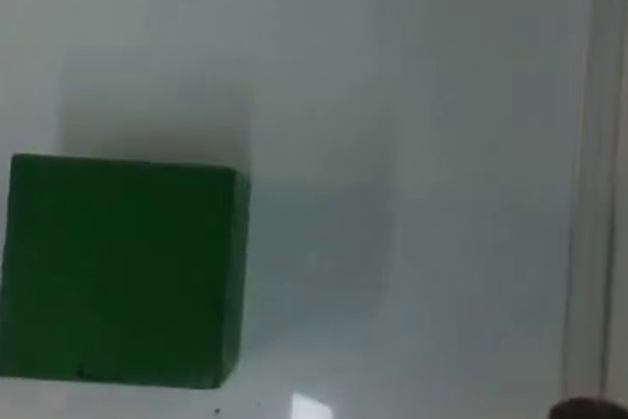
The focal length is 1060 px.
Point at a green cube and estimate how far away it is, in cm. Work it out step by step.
Location: (124, 257)
Opposite edges: (115, 380), (130, 162)
Size in pixels = √((130 − 115)² + (380 − 162)²) = 219 px
Actual size ≈ 4.8 cm
Distance from the camera = focal length × actual size ÷ size in pixels = 1060 × 4.8 ÷ 219 = 23.2 cm
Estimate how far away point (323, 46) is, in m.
0.29
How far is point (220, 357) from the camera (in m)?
0.23
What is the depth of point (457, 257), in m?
0.28
